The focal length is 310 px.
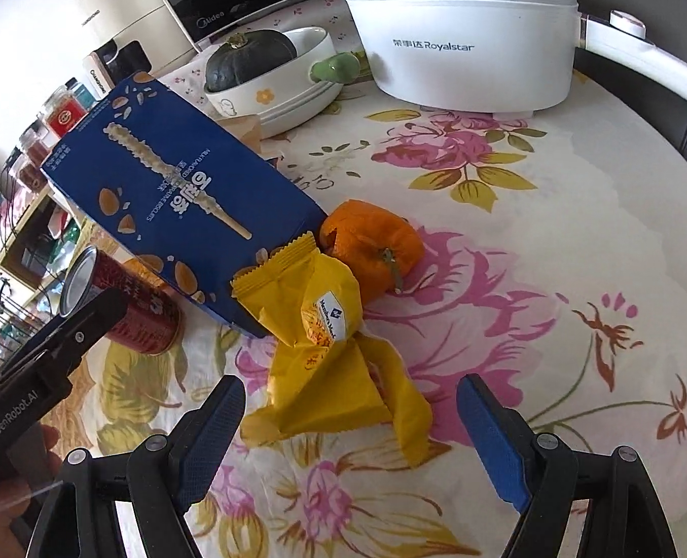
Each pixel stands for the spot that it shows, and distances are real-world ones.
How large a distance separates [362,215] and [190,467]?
0.434 feet

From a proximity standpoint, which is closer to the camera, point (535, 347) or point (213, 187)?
point (535, 347)

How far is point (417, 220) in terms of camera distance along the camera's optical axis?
0.621 ft

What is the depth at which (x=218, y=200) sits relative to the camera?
0.16 metres

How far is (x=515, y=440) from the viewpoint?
0.07m

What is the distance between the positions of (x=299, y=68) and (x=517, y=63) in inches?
7.33

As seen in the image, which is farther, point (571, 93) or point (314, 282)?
point (571, 93)

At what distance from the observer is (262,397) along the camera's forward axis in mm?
161

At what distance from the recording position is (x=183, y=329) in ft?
0.67

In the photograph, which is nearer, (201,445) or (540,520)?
(540,520)

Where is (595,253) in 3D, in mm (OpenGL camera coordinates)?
(149, 18, -140)

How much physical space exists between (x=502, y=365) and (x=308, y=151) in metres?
0.23

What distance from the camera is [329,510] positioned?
11.9 centimetres

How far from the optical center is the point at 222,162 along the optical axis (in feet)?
0.53

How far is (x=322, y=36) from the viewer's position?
0.847ft

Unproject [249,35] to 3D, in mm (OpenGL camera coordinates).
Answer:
(-99, 255, -242)

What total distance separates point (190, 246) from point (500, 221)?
17.8 cm

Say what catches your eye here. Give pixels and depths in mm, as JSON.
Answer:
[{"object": "dark squash", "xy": [249, 61], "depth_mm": 238}, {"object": "white electric pot", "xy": [462, 40], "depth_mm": 163}, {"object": "crumpled yellow wrapper", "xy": [330, 344], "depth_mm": 126}, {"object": "blue biscuit box", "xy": [178, 182], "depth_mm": 148}, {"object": "tangerine", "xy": [375, 248], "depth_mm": 149}]
